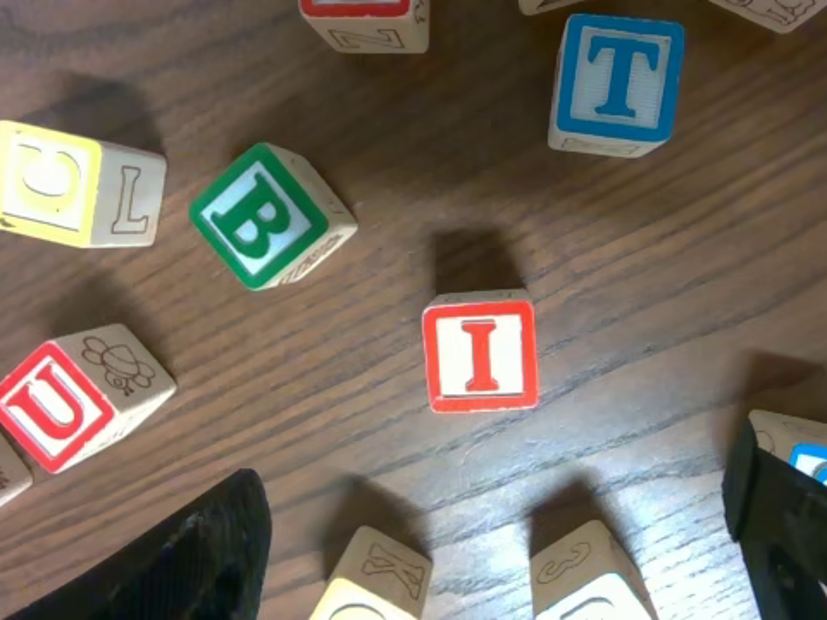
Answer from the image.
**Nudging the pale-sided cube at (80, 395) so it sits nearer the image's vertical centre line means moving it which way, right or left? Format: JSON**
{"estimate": "right"}

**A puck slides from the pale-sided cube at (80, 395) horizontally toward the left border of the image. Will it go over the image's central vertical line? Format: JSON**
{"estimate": "no"}

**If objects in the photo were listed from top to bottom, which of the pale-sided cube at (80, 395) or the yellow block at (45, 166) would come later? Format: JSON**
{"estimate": "the pale-sided cube"}

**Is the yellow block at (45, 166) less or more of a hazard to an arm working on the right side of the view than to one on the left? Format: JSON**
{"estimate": "less"}

